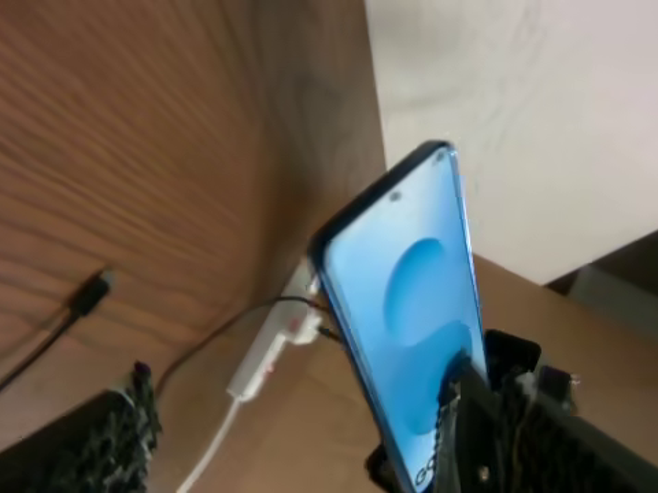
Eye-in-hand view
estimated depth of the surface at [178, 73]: 242 mm
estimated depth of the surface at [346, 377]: 967 mm
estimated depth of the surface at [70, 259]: 237 mm
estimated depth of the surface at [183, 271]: 347 mm
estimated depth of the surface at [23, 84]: 173 mm
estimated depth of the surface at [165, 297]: 342 mm
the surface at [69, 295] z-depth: 249 mm
